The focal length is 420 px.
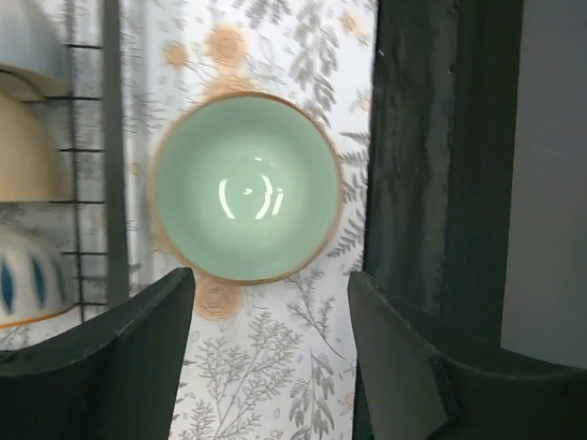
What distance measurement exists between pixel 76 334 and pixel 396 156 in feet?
0.970

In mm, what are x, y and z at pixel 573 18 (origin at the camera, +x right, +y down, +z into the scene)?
(232, -167, 360)

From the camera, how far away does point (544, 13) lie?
35.6 cm

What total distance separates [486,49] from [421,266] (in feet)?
0.603

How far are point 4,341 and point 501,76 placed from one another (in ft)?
1.441

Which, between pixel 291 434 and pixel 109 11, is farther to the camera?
pixel 291 434

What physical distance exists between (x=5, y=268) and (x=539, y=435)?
0.237m

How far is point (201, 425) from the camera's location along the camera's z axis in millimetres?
320

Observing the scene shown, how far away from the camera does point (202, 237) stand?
281mm

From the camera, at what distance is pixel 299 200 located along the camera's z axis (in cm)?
30.3

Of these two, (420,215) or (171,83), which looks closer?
(171,83)

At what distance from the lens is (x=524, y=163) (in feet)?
1.165

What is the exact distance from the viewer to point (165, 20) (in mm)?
311

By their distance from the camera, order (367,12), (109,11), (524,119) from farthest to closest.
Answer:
1. (524,119)
2. (367,12)
3. (109,11)

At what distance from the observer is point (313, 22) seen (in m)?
0.327

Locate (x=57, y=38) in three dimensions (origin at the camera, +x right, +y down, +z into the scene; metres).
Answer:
(-0.138, -0.106, 0.239)

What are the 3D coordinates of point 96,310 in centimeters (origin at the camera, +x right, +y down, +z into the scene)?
(-14.8, 6.8, 30.7)

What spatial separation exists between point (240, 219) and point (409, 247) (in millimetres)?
137

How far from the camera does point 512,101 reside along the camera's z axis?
353 millimetres

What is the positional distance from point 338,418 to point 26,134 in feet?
0.973

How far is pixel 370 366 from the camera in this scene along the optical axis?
11.5 cm

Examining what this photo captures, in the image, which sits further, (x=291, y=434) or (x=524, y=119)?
(x=524, y=119)

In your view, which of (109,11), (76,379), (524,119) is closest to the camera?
(76,379)
